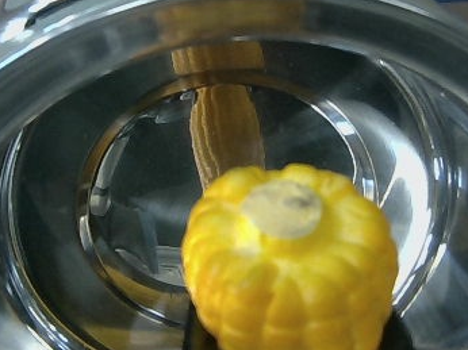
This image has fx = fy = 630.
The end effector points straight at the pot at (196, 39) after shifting 2.3 cm left and 7.1 cm up.
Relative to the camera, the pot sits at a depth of 16.8 cm.
